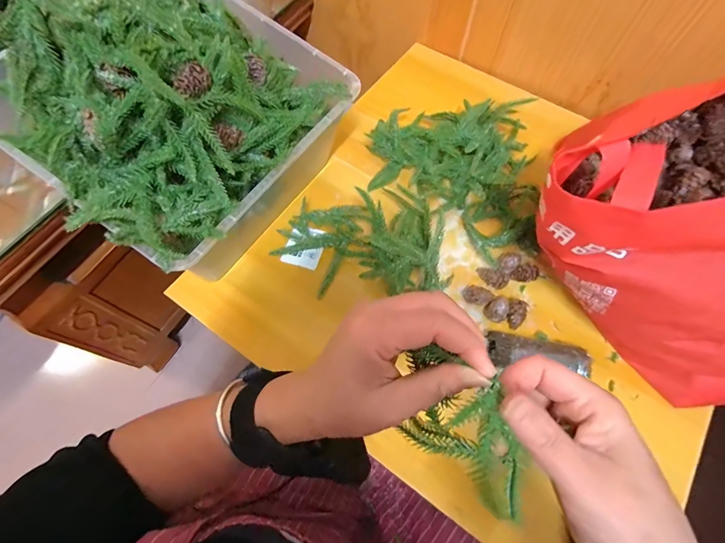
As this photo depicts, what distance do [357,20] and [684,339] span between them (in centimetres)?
72.8

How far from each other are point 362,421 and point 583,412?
0.11 metres

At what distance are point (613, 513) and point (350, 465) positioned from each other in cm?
16.0

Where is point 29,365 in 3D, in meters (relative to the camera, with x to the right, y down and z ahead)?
(-0.955, 0.271, 1.044)

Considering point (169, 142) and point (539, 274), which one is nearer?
point (169, 142)

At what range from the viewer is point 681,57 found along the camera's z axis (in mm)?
476

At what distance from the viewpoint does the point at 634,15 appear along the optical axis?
0.47 meters

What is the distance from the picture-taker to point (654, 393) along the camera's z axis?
16.21 inches

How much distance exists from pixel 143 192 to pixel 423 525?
437 mm

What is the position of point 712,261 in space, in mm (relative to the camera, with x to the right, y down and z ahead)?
(297, -9, 309)

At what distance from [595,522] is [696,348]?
304mm

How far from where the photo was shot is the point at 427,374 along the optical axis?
19.0 centimetres

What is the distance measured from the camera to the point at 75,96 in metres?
0.29

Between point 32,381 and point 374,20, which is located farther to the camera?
point 32,381

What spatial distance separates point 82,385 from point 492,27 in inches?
55.96

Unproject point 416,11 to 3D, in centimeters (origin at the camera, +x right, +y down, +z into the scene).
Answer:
(10.0, -48.7, 68.2)

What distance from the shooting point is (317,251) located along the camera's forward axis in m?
0.48

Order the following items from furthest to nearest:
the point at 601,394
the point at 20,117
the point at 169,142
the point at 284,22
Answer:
the point at 284,22 > the point at 20,117 > the point at 169,142 > the point at 601,394

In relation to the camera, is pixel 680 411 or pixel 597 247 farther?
pixel 680 411

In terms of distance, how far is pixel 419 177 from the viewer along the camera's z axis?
0.52 m

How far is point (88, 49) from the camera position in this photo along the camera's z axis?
312 mm

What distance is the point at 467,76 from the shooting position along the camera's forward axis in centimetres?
61.7

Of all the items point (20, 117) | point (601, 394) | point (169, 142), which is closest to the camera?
point (601, 394)
